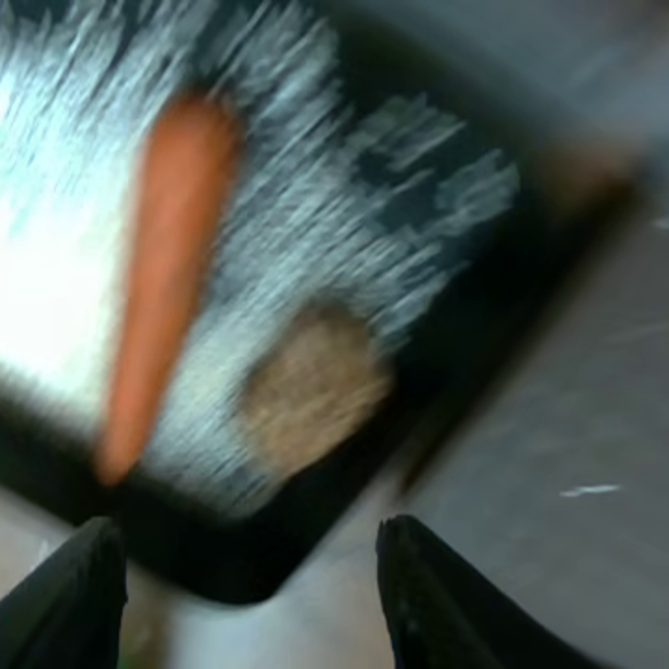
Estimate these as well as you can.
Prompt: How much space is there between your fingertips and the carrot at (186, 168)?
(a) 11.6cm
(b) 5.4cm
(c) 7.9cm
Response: a

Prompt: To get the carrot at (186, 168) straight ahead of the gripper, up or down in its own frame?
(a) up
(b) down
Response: a

